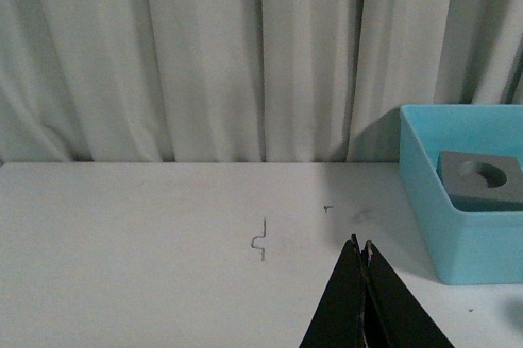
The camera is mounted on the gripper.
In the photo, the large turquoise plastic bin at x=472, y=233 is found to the right of the gripper.
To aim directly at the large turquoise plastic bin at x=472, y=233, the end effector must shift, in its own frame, down.
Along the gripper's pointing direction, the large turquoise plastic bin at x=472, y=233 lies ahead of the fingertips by 22 cm.
